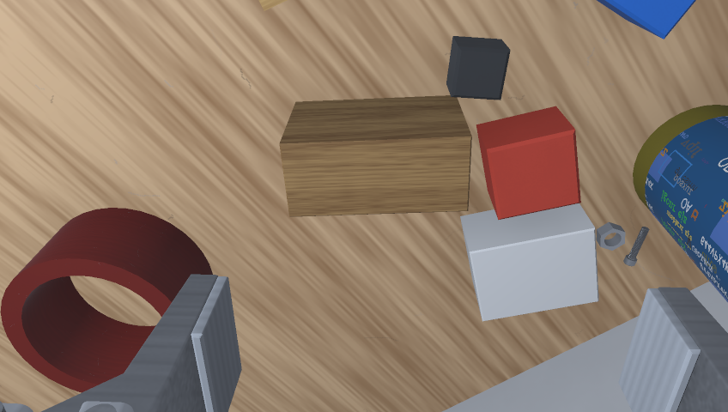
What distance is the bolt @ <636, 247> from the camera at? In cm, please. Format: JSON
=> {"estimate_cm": 30.1}
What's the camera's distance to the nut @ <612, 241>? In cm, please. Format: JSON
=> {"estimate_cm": 30.1}
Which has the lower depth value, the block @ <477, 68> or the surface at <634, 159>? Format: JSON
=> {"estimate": "block @ <477, 68>"}
